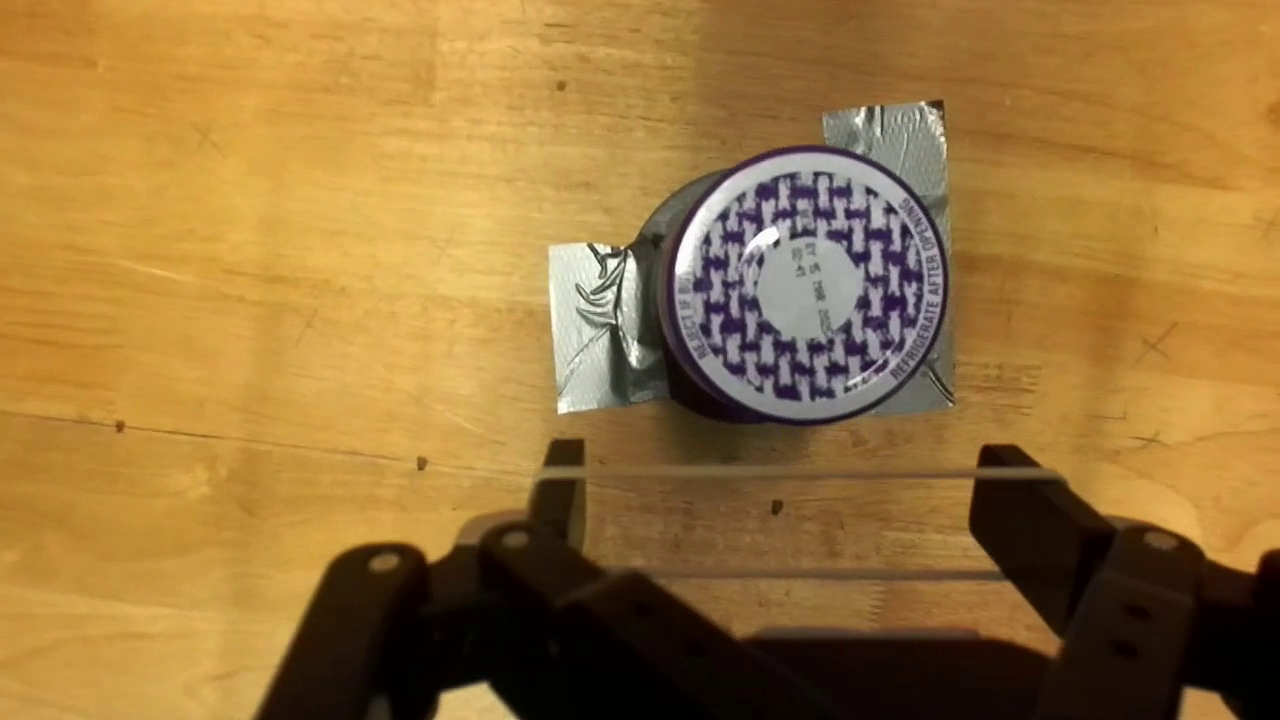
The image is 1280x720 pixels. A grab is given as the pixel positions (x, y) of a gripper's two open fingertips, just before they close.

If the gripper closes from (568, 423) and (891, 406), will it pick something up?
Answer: No

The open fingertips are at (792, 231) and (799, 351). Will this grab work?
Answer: No

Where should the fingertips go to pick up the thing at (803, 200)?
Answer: [[757, 133], [814, 449]]

